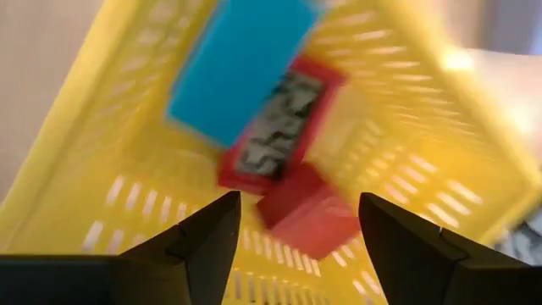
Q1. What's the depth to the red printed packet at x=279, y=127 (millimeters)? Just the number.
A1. 126

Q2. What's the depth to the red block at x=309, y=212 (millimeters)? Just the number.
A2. 134

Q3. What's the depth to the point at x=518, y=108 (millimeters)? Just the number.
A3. 176

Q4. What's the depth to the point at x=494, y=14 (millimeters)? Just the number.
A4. 133

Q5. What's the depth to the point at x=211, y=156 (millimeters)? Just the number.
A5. 130

